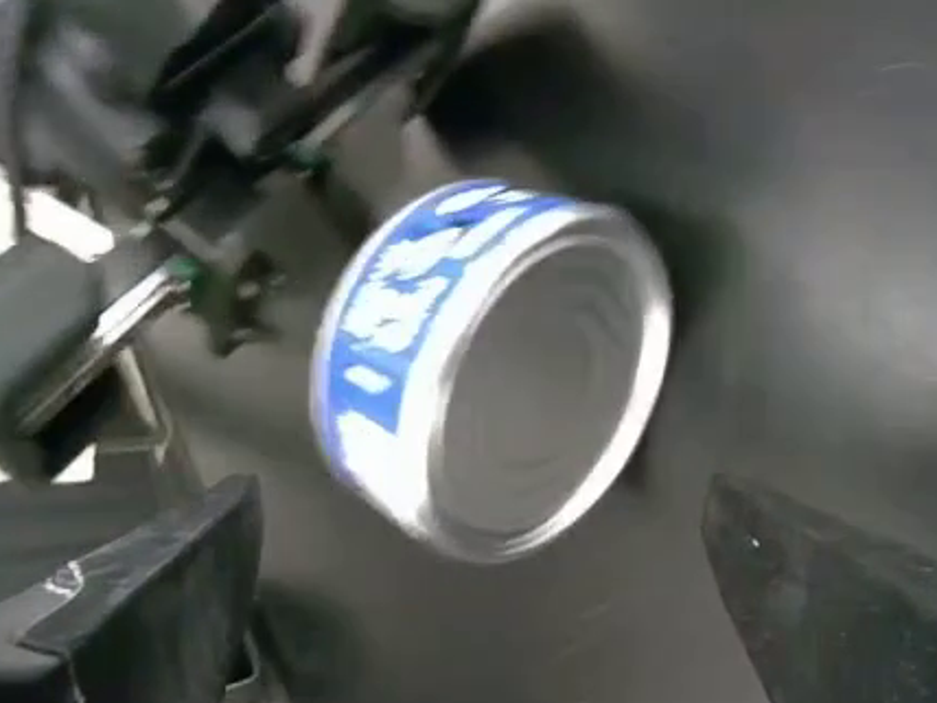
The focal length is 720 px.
(1) How much should the end effector move right or left, up or down, and forward or back to get to the can seen at (432, 331)? Measure in centimetres. Use signs: + is left and down and forward.
Solution: [1.0, -1.8, 3.7]
